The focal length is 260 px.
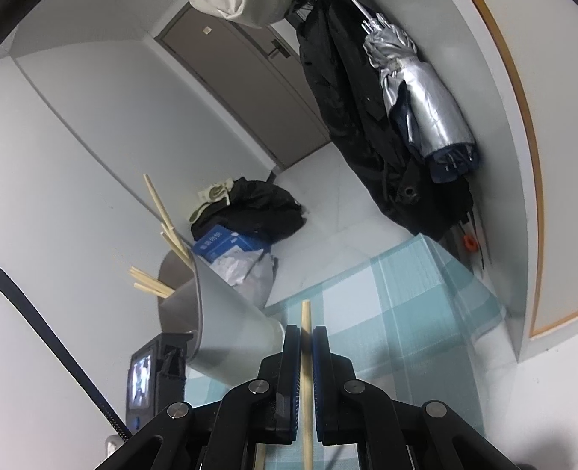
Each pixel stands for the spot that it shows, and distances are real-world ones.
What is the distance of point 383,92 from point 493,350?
1.931ft

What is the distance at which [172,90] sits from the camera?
192.2 cm

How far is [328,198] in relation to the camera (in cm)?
155.6

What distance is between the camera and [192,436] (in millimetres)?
55

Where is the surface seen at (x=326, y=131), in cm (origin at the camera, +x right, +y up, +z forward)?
(34.0, 99.5, 236.8)

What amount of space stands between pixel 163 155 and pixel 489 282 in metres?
1.844

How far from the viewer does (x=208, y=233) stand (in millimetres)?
1350

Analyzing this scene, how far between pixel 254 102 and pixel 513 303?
2.495 metres

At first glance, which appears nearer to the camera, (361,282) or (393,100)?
(393,100)

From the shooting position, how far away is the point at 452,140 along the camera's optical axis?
0.233 metres

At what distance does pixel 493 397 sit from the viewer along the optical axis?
0.356 m

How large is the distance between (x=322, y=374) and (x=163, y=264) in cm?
29.5

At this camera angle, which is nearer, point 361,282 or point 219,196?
point 361,282

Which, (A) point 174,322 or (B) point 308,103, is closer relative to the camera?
(A) point 174,322

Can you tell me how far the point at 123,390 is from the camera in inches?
31.21

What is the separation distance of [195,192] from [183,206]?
6.97 inches

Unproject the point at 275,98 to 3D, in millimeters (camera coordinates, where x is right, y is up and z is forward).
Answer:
(-146, 1275, 2225)

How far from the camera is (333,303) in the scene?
31.5 cm

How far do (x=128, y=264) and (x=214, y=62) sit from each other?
1.993m

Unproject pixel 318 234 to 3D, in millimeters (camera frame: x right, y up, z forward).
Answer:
(151, 5, 1339)

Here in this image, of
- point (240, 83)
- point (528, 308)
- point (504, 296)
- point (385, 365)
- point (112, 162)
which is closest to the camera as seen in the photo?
point (385, 365)

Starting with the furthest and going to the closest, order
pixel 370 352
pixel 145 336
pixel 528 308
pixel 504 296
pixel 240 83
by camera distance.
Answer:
pixel 240 83 → pixel 145 336 → pixel 504 296 → pixel 528 308 → pixel 370 352

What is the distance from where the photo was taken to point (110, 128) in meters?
1.278
